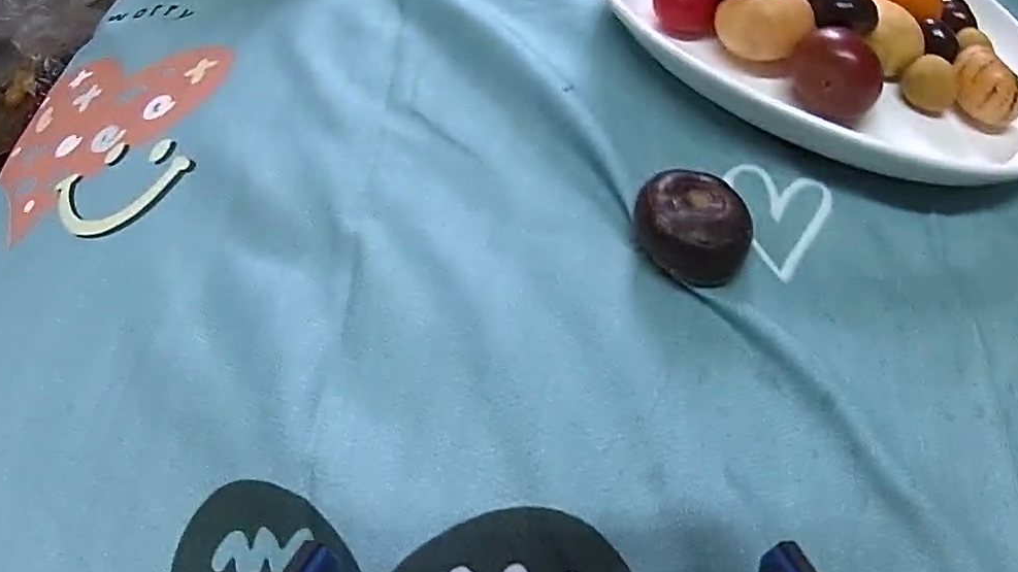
[request] Quick check: is the dark purple flattened round fruit located at (692, 227) less than 2 cm wide? Yes or no?
[reply] no
[request] If we moved the dark purple flattened round fruit located at (692, 227) instead of the camera, which way sideways would it need to go to be horizontally centred in the photo?
[reply] left
[request] left or right: which way does the dark purple flattened round fruit located at (692, 227) go to reach the plate located at (878, 147)?
[reply] right
